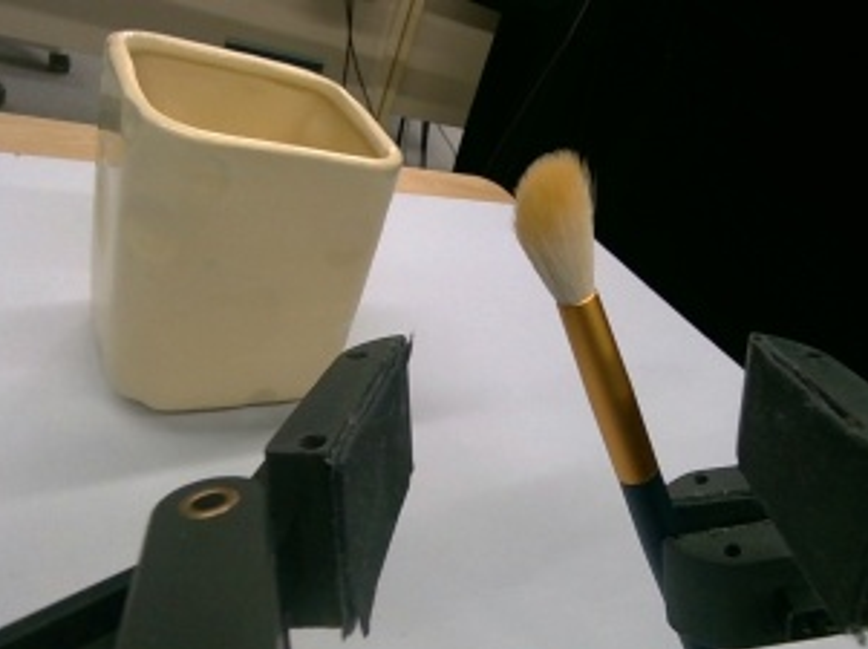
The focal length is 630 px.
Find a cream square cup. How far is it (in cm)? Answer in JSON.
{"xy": [246, 160], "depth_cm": 17.3}
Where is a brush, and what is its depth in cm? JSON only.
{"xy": [552, 194], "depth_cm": 8.6}
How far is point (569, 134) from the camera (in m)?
1.317
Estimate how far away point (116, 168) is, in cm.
18.1
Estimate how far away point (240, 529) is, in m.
0.065
